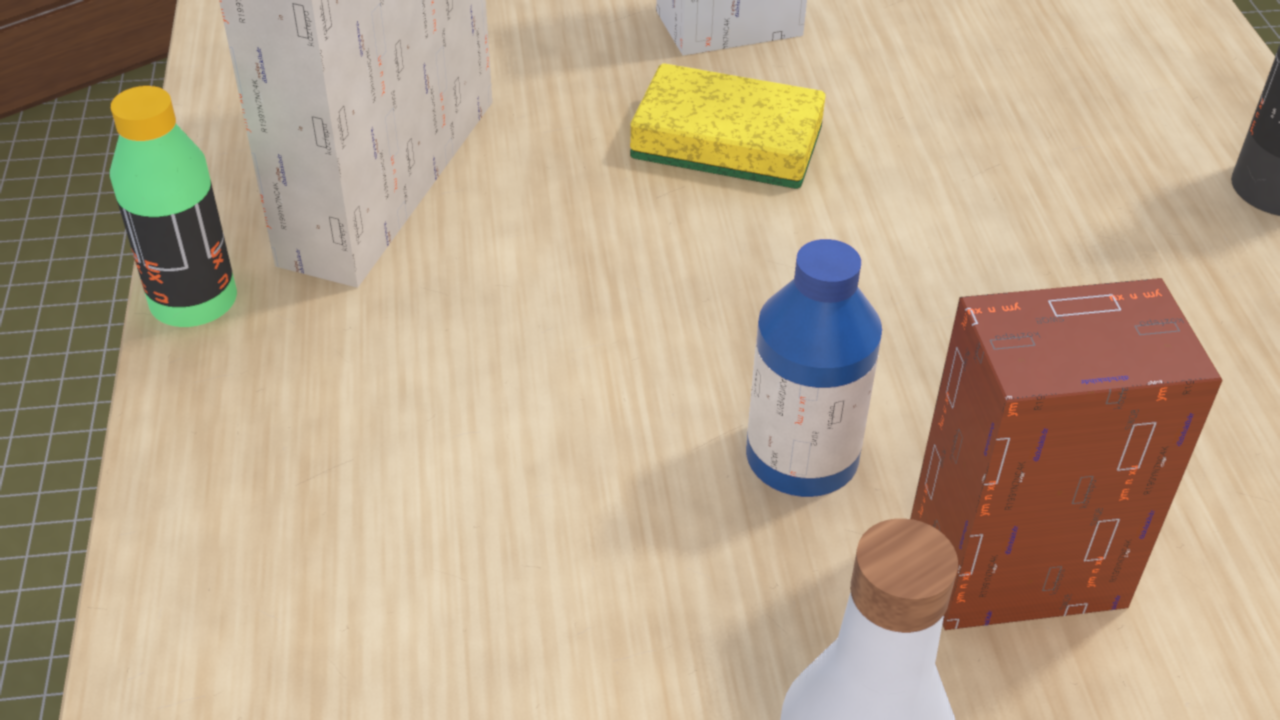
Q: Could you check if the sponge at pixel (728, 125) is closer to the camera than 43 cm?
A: No
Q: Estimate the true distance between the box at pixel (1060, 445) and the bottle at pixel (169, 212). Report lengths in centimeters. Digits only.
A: 46.8
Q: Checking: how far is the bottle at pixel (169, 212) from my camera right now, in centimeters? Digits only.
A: 78.6
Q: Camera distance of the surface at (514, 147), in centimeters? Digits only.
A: 96.5
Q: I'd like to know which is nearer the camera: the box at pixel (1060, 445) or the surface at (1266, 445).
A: box at pixel (1060, 445)
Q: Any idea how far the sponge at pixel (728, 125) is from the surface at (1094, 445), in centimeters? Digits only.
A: 39.0
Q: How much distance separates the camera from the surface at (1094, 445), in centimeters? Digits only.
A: 62.0
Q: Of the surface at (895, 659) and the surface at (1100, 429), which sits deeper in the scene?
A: surface at (1100, 429)
